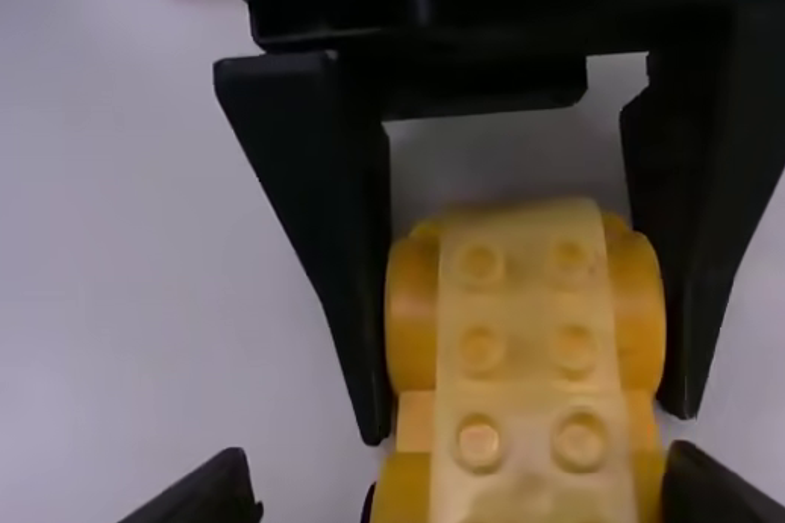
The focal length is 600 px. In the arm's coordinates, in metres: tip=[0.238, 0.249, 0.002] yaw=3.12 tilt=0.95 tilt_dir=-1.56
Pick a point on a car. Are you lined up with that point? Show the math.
Car: at (535, 390)
Where the gripper would land if it went straight down: (459, 479)
Offset right in the image ~ 0.013 m
Offset up in the image ~ 0.013 m
Image right, in the arm's axes = (cos(yaw), sin(yaw)) = (cos(3.12), sin(3.12)) = (-1.000, 0.022)
Image up, in the arm's axes = (-sin(yaw), cos(yaw)) = (-0.022, -1.000)
Move = offset right * image right + offset up * image up = 0.013 * (-1.000, 0.022) + 0.013 * (-0.022, -1.000) = (-0.013, -0.013) m
Target = tip + move = (0.238, 0.249) + (-0.013, -0.013) = (0.225, 0.236) m
Distance to move = sqrt((-0.013)**2 + (-0.013)**2) = 0.018 m
Lined up (within 0.02 m)? 0.018 < 0.02, so yes
